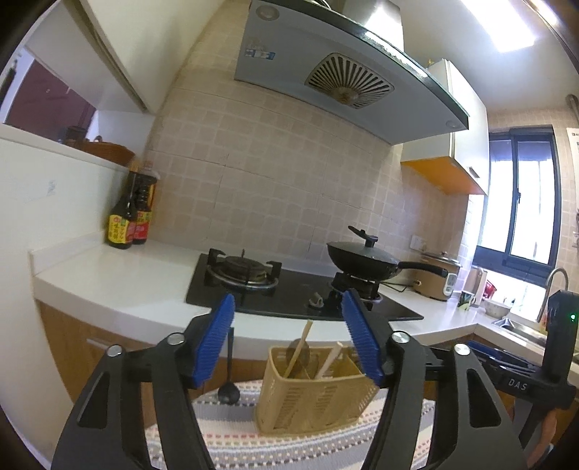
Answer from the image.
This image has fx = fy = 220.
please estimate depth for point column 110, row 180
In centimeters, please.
About 51.0 centimeters from the camera.
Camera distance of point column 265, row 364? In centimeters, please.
Depth: 36.0 centimeters.
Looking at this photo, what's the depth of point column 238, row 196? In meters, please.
Roughly 0.877 meters from the viewpoint.
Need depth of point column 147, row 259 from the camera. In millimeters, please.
It's about 547 millimeters away.
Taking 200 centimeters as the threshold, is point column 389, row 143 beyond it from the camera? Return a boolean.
false
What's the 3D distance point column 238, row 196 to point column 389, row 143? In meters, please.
That's roughly 0.862 meters.
